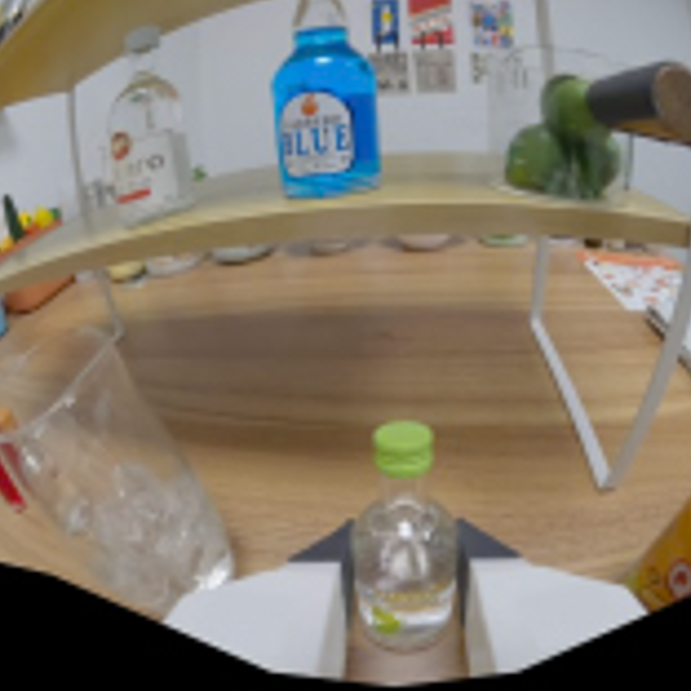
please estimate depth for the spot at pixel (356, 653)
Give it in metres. around 0.131 m
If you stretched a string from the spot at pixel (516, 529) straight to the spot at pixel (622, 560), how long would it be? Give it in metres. around 0.064 m
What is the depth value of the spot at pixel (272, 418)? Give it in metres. around 0.275 m
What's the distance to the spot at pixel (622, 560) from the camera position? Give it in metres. around 0.137 m
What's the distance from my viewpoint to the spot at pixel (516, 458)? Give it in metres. around 0.213 m
